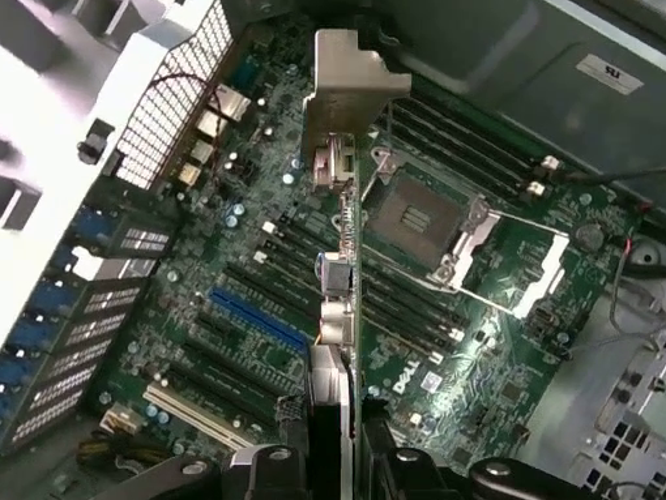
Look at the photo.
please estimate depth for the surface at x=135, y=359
35.8cm

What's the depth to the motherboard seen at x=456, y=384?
36.8cm

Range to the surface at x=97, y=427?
34.6cm

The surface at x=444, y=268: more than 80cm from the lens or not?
No

